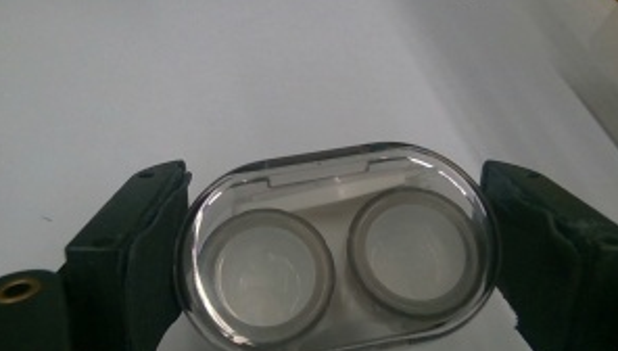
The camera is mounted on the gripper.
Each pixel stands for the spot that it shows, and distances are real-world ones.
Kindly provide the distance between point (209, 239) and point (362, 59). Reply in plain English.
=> Just about 0.140 m.
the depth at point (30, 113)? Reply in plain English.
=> About 0.152 m from the camera.
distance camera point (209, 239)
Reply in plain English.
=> It's 0.073 m away.
